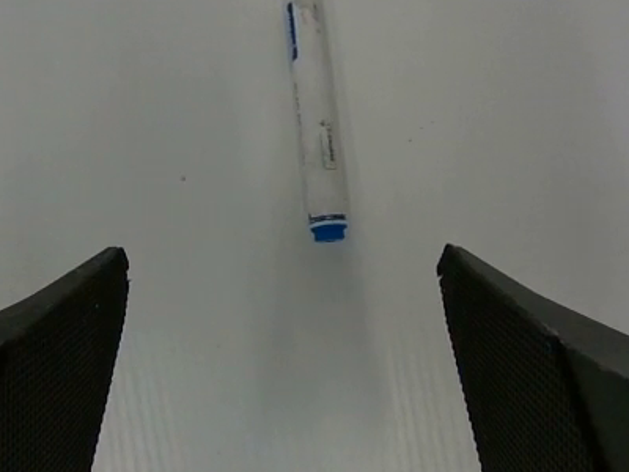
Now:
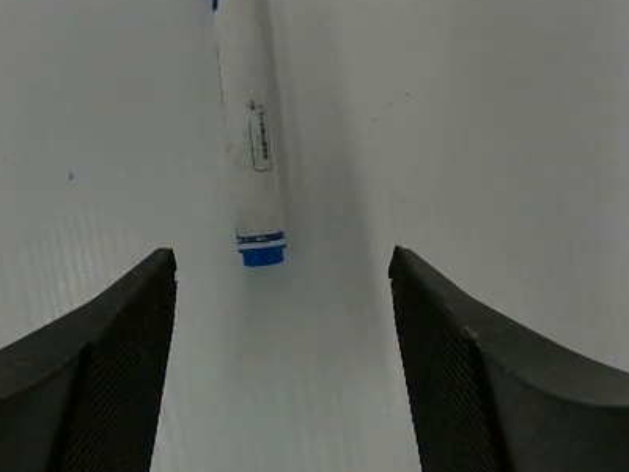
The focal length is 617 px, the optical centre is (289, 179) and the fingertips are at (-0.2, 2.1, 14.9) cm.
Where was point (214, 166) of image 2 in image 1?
[288, 168]
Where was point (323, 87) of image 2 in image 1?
[372, 114]
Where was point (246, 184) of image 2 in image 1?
[317, 178]
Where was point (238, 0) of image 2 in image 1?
[312, 52]
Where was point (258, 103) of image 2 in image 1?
[327, 122]
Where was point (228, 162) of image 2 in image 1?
[303, 163]
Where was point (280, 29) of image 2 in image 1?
[340, 74]
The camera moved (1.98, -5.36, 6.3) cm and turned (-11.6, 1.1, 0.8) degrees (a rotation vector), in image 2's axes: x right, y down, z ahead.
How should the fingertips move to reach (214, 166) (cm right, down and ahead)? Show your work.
Same point in image 1: (288, 168)
Lens distortion: small
Without the rotation = (288, 168) rotated by (11.6, -1.1, -0.8) degrees = (275, 41)
Shift in y = 41 - 166 = -125 px
Pixels from centre = 41 - 179 = -138 px
Depth = (focal length * move down - pixels from centre * move ahead) / shift = (617 * (-5.36) - (-138) * 6.3) / (-125) = (-3307.12 - (-869.4)) / (-125) = -2437.72 / (-125) = 19.5 cm
Right of the camera = (x - centre x) * depth / focal length = (214 - 289) * 19.5 / 617 = -2.4 cm
Down from the camera = (y - centre y) * depth / focal length = (166 - 179) * 19.5 / 617 = -0.4 cm
Offset = (right, down, depth) - fingertips = (-2.4, -0.4, 19.5) - (-0.2, 2.1, 14.9) = (-2.2, -2.5, 4.6) cm
Between the fingers? no
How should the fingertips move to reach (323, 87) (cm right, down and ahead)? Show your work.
Same point in image 1: (372, 114)
Lens distortion: small
Without the rotation = (372, 114) rotated by (11.6, -1.1, -0.8) degrees = (361, -18)
Shift in y = -18 - 87 = -105 px
Pixels from centre = -18 - 179 = -197 px
Depth = (focal length * move down - pixels from centre * move ahead) / shift = (617 * (-5.36) - (-197) * 6.3) / (-105) = (-3307.12 - (-1241.1)) / (-105) = -2066.02 / (-105) = 19.7 cm
Right of the camera = (x - centre x) * depth / focal length = (323 - 289) * 19.7 / 617 = 1.1 cm
Down from the camera = (y - centre y) * depth / focal length = (87 - 179) * 19.7 / 617 = -2.9 cm
Offset = (right, down, depth) - fingertips = (1.1, -2.9, 19.7) - (-0.2, 2.1, 14.9) = (1.3, -5.0, 4.8) cm
Between the fingers? no
